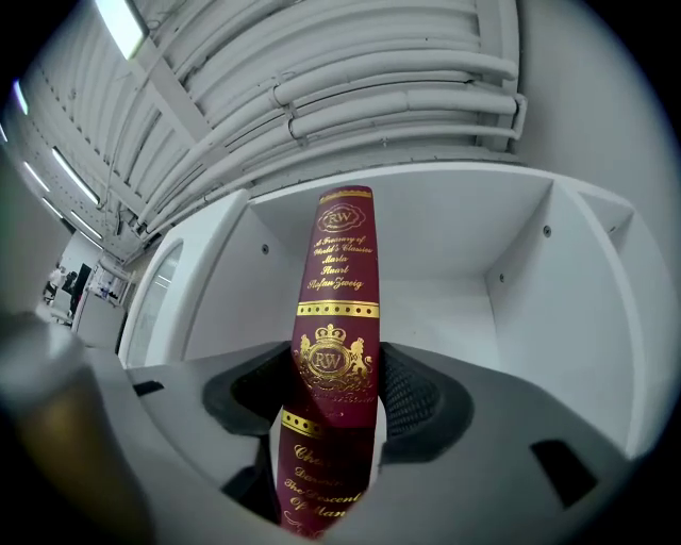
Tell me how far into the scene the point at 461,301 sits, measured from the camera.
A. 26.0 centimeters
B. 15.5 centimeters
A
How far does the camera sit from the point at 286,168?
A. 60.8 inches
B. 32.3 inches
B
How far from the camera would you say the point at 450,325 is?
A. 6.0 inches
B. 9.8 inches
B
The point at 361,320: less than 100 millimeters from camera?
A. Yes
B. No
A
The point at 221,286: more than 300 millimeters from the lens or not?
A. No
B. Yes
A
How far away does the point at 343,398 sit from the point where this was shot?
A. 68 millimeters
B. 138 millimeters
A
